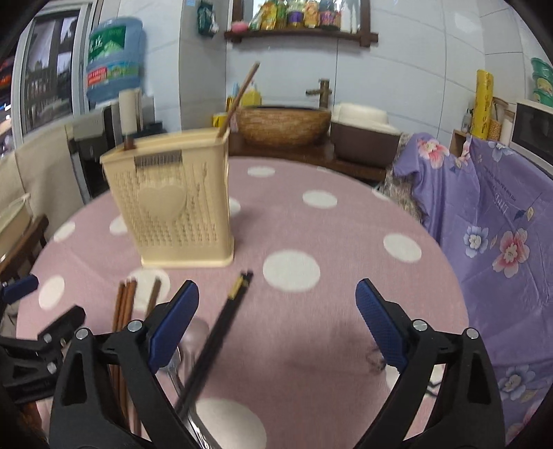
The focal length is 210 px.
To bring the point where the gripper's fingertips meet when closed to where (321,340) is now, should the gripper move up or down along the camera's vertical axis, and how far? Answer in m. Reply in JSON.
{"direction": "down", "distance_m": 0.080}

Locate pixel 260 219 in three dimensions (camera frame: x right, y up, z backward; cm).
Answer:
(-2.7, 0.5, -35.9)

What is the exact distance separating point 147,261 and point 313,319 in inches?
8.96

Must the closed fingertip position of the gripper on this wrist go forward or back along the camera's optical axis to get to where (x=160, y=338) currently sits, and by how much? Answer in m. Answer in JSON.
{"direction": "back", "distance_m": 0.066}

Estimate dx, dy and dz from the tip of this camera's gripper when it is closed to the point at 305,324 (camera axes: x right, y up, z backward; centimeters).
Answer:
(2.8, -6.9, -7.1)

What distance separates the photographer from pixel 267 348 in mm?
178

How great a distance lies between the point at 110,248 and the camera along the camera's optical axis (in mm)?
276

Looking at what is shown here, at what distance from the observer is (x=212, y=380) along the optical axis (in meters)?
0.145

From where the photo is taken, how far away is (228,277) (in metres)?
0.251

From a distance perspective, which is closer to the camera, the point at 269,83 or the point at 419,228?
the point at 419,228

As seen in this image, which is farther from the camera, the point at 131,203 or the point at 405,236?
the point at 405,236

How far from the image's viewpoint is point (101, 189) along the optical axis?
0.761m

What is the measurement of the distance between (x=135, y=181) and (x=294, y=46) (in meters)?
1.082

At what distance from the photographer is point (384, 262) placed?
0.276 metres

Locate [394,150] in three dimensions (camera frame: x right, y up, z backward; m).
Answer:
(0.373, 0.231, -0.572)

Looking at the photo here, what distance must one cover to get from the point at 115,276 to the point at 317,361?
28.0cm

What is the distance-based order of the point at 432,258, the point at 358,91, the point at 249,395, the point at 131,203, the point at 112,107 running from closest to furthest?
the point at 249,395 → the point at 131,203 → the point at 432,258 → the point at 112,107 → the point at 358,91

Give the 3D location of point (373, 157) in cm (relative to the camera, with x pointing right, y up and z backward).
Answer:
(29.8, 20.2, -59.0)

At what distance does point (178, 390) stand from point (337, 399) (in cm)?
14.0

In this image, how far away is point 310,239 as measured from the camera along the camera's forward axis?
1.039 ft

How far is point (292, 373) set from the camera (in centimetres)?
15.5

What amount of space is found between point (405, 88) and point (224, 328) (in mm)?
1202

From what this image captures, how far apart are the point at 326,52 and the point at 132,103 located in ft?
2.968

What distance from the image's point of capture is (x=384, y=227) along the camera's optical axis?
0.348 m

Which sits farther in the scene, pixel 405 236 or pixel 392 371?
pixel 405 236

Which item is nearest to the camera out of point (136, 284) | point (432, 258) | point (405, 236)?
point (136, 284)

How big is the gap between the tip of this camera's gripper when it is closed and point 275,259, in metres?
0.152
